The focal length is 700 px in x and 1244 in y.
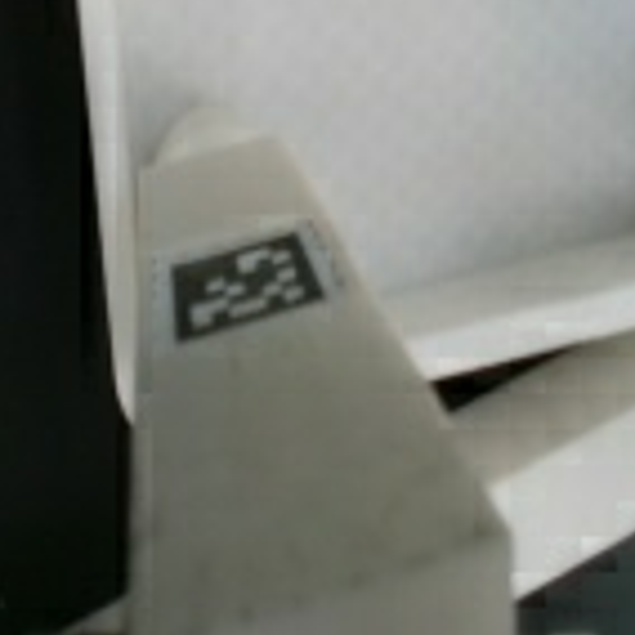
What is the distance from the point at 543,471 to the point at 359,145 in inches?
2.65

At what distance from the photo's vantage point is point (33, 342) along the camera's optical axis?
0.600 ft

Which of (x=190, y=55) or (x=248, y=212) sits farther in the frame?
(x=190, y=55)

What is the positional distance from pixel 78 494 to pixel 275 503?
141mm

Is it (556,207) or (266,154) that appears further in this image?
(556,207)

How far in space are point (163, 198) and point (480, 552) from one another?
0.09 metres

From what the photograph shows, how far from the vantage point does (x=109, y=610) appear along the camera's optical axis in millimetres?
197

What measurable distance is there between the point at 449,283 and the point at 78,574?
11.4 cm

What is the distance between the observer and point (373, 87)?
0.19 meters

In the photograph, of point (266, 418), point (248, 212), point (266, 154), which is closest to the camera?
point (266, 418)

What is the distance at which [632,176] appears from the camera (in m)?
0.21

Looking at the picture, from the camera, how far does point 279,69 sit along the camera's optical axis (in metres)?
0.18

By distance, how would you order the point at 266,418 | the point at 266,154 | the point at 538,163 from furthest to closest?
1. the point at 538,163
2. the point at 266,154
3. the point at 266,418

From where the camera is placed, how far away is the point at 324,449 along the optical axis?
7.1cm

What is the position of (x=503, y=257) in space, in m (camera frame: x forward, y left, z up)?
(0.205, -0.052, 0.010)

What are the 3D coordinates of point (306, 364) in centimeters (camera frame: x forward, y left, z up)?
(8.3, 0.1, -0.3)

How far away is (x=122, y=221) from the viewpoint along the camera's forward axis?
15.6 centimetres

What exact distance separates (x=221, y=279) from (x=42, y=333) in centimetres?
10.0

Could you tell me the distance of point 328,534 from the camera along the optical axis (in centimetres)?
6.3

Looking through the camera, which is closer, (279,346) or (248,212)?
(279,346)

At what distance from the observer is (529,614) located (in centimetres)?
22.5

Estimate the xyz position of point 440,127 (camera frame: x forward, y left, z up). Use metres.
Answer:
(0.195, -0.033, 0.029)

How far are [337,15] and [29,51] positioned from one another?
0.08 meters
